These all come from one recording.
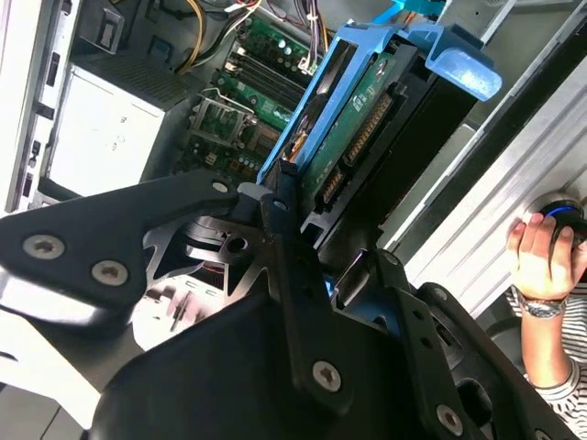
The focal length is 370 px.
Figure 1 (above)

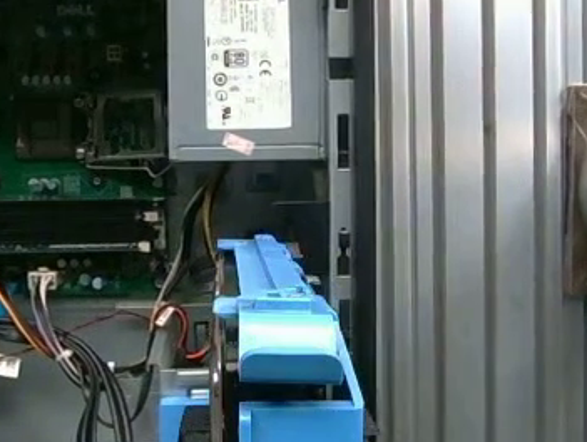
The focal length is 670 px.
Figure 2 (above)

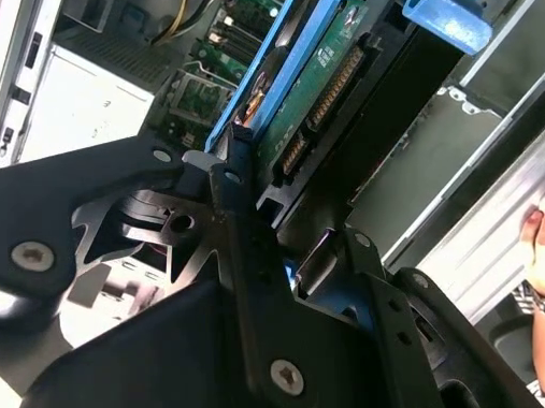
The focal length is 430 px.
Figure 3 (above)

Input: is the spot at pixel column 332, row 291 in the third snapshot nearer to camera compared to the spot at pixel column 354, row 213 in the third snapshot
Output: yes
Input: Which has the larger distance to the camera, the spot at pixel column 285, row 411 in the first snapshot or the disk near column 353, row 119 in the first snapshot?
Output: the disk near column 353, row 119 in the first snapshot
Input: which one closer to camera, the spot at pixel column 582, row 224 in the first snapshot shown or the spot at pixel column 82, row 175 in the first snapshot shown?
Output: the spot at pixel column 82, row 175 in the first snapshot shown
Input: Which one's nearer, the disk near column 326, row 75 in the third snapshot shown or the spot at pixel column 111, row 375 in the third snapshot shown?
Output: the spot at pixel column 111, row 375 in the third snapshot shown
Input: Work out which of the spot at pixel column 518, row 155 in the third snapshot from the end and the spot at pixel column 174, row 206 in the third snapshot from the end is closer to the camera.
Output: the spot at pixel column 174, row 206 in the third snapshot from the end
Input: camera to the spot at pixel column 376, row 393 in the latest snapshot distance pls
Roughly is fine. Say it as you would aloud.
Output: eight centimetres
